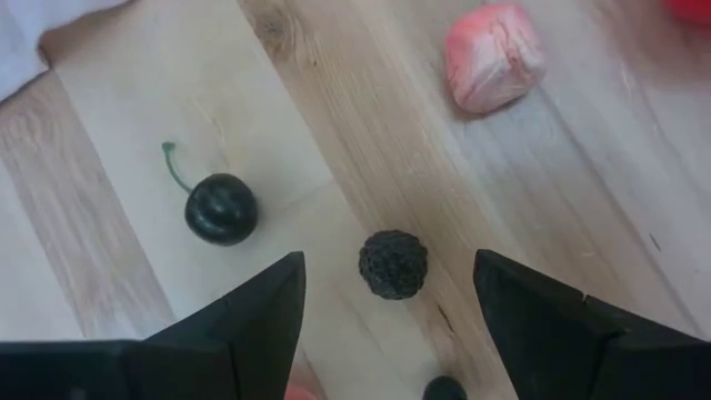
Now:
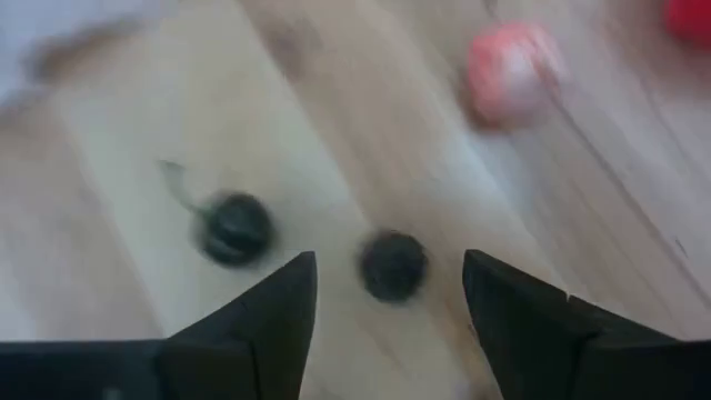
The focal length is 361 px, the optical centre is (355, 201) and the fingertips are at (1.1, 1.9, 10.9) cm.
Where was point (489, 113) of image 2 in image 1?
[463, 102]
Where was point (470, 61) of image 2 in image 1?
[446, 47]
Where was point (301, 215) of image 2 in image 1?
[288, 200]
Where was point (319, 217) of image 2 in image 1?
[304, 202]
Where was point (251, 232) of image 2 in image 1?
[237, 214]
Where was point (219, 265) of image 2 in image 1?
[209, 242]
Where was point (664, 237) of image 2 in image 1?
[639, 231]
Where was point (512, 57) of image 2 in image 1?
[483, 44]
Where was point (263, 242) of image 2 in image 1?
[251, 224]
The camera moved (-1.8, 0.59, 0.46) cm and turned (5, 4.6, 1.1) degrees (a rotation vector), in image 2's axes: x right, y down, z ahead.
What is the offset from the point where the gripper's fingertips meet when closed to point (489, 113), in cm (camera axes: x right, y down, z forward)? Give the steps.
Match in image 1: (463, 102)
Lens distortion: small
Without the rotation = (463, 102) rotated by (-5, -4.6, -1.1) degrees = (429, 135)
Parallax in x = 429 - 489 = -60 px
Pixels from centre = 429 - 355 = 74 px
Depth = (focal length · move right - pixels from centre · move ahead) / parallax = (361 · (-1.8) - 74 · 0.46) / (-60) = (-649.8 - 34.04) / (-60) = -683.84 / (-60) = 11.4 cm
Right of the camera = (x - centre x) · depth / focal length = (489 - 355) · 11.4 / 361 = 4.2 cm
Down from the camera = (y - centre y) · depth / focal length = (113 - 201) · 11.4 / 361 = -2.8 cm
From the fingertips = (right, down, depth) - fingertips = (4.2, -2.8, 11.4) - (1.1, 1.9, 10.9) = (3.1, -4.7, 0.5) cm
Would the fingertips close on that exact spot? no
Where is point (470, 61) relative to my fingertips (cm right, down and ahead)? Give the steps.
Match in image 1: (446, 47)
Lens distortion: small
Without the rotation = (446, 47) rotated by (-5, -4.6, -1.1) degrees = (411, 84)
Parallax in x = 411 - 470 = -59 px
Pixels from centre = 411 - 355 = 56 px
Depth = (focal length · move right - pixels from centre · move ahead) / parallax = (361 · (-1.8) - 56 · 0.46) / (-59) = (-649.8 - 25.76) / (-59) = -675.56 / (-59) = 11.5 cm
Right of the camera = (x - centre x) · depth / focal length = (470 - 355) · 11.5 / 361 = 3.7 cm
Down from the camera = (y - centre y) · depth / focal length = (61 - 201) · 11.5 / 361 = -4.5 cm
From the fingertips = (right, down, depth) - fingertips = (3.7, -4.5, 11.5) - (1.1, 1.9, 10.9) = (2.6, -6.4, 0.6) cm
Would the fingertips close on that exact spot? no
